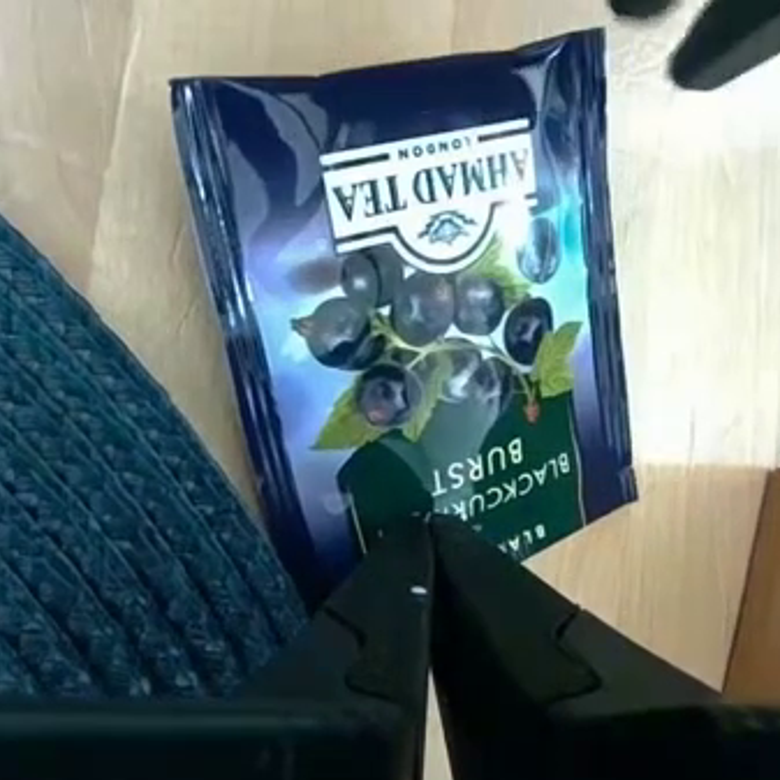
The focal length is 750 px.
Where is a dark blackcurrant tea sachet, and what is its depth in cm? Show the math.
Position in the image: (401, 184)
Opposite edges: (387, 64), (441, 512)
Span in the image = √((441 − 387)² + (512 − 64)²) = 451 px
True span ≈ 5.9 cm
Depth = focal length × true span / span in the image = 750 × 5.9 / 451 = 9.8 cm
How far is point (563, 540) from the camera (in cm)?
12.3
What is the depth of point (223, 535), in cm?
9.1
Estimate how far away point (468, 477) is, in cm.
10.8
